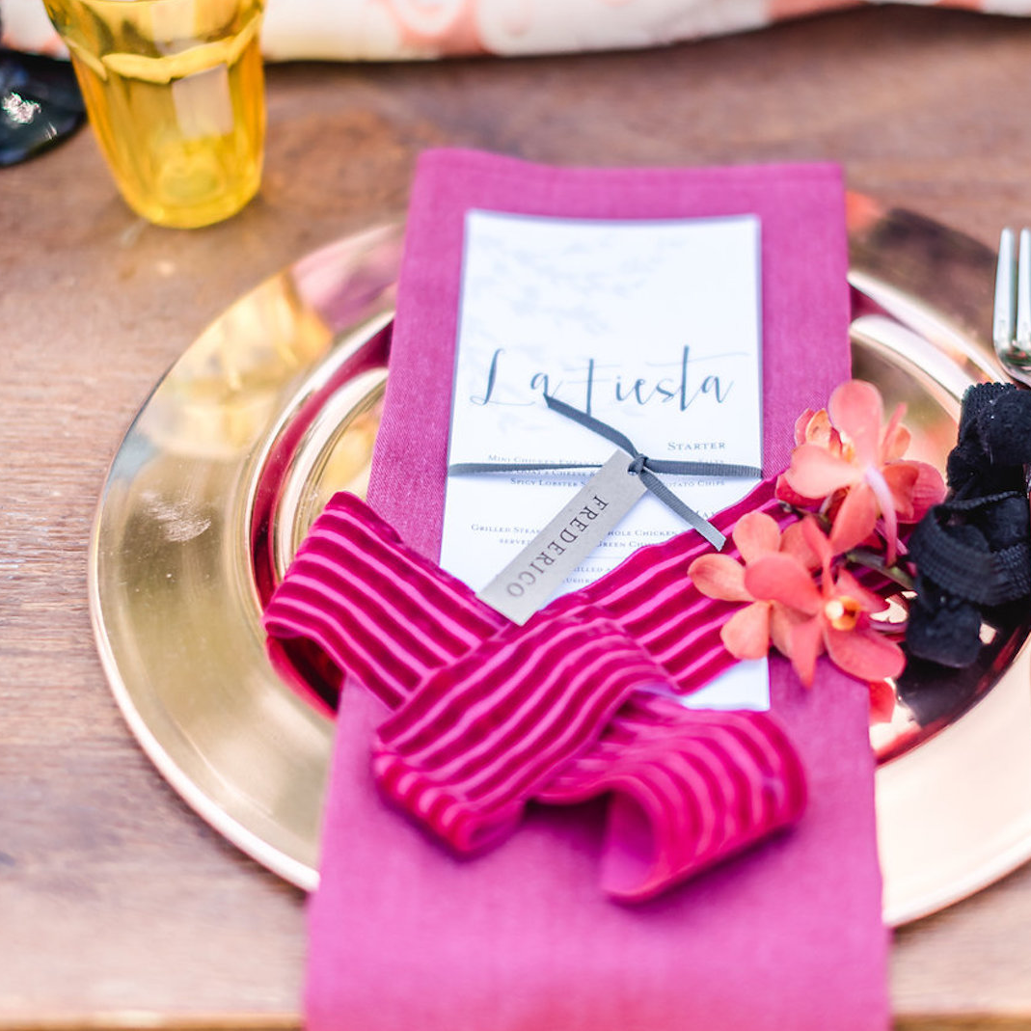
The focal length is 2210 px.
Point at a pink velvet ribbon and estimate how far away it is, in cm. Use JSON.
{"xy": [547, 698], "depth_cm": 61.0}
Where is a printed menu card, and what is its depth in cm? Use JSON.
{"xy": [610, 367], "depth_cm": 73.0}
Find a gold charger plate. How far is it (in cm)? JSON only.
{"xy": [316, 445], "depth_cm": 71.5}
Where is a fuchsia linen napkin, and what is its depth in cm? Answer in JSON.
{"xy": [560, 987], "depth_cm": 56.9}
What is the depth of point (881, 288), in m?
0.762
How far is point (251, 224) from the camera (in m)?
0.824
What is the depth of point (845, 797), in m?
0.602
